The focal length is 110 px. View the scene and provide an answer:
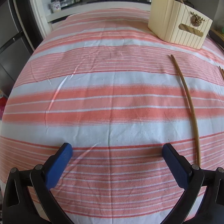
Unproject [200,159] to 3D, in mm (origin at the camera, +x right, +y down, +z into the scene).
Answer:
(112, 61, 91)

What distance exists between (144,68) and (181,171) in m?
0.150

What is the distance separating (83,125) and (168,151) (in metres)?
0.094

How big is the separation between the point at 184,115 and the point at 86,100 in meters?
0.130

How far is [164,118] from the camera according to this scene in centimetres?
11.8

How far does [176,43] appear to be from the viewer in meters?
0.201

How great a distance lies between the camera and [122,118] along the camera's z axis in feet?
0.396

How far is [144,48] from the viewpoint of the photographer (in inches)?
7.14

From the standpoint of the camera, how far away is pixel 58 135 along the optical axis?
0.114 meters

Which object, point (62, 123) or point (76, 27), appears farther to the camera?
point (76, 27)

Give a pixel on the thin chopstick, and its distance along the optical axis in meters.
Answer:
(190, 104), 0.125 meters

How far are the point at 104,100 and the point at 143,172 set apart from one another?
9.4 centimetres

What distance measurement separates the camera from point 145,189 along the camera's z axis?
8.4 cm

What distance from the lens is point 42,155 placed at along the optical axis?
103mm

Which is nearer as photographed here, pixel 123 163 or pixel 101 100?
pixel 123 163

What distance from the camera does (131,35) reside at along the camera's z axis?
20.4 centimetres

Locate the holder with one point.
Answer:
(180,24)

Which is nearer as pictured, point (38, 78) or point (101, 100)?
point (101, 100)

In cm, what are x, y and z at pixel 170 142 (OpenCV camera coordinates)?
(6.7, 3.5, 10.5)
